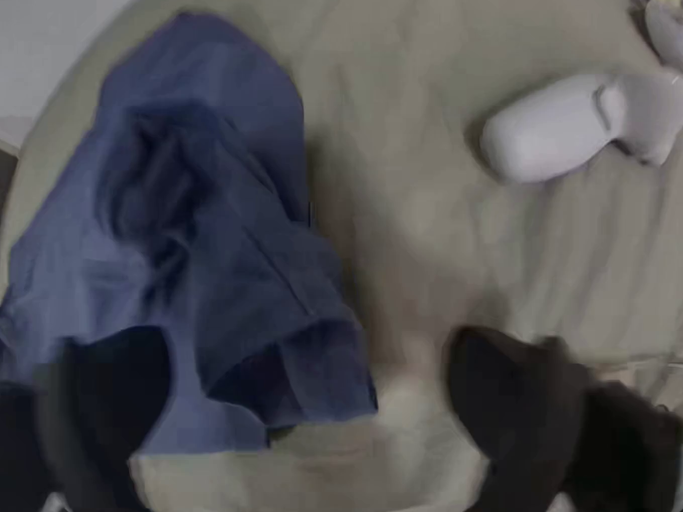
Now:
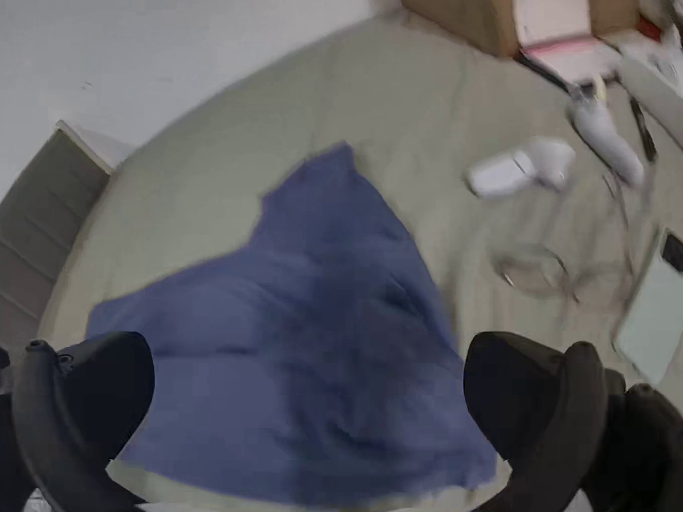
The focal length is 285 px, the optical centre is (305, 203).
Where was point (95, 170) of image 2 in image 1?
[2, 157]
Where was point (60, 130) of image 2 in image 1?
out of view
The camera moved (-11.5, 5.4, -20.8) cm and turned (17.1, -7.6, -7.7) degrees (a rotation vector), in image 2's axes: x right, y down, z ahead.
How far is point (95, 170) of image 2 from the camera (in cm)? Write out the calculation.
Same point in image 1: (2, 157)
Lens distortion: too large to triangulate
Depth by eye ≈ 113.7 cm
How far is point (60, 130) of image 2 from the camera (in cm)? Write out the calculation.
Same point in image 1: out of view, so can't triangulate
Depth by eye ≈ 99.0 cm
